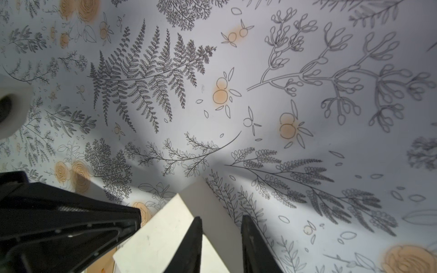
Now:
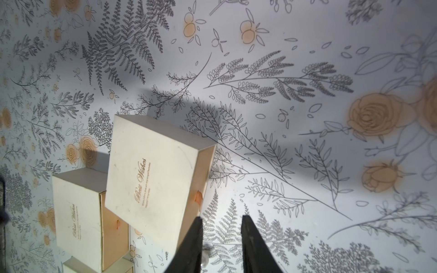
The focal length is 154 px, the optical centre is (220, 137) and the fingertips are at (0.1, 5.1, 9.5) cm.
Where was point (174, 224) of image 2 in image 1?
out of view
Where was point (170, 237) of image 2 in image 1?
out of view
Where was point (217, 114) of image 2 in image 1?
[235, 197]
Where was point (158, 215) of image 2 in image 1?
out of view
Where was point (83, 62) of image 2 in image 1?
[90, 82]
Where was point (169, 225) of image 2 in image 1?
out of view
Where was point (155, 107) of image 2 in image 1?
[165, 163]
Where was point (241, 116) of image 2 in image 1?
[261, 210]
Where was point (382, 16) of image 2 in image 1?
out of view
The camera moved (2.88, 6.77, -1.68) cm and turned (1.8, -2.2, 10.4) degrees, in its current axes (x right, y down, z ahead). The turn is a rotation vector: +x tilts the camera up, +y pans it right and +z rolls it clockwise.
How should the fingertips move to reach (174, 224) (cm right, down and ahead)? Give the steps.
In image 1: out of view, so can't triangulate
Depth ≈ 12.6 cm
Right of the camera ≈ -3.8 cm
Down from the camera ≈ 6.7 cm
From the fingertips = (right, down, depth) - fingertips = (-3.8, 6.7, 12.6) - (0.1, 5.1, 9.5) = (-3.9, 1.6, 3.1) cm
Between the fingers? no
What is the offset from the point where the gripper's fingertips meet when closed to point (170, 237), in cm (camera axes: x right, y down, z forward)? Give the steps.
In image 1: out of view, so can't triangulate
Depth ≈ 12.9 cm
Right of the camera ≈ -4.2 cm
Down from the camera ≈ 7.8 cm
From the fingertips = (right, down, depth) - fingertips = (-4.2, 7.8, 12.9) - (0.1, 5.1, 9.5) = (-4.3, 2.7, 3.4) cm
Between the fingers? no
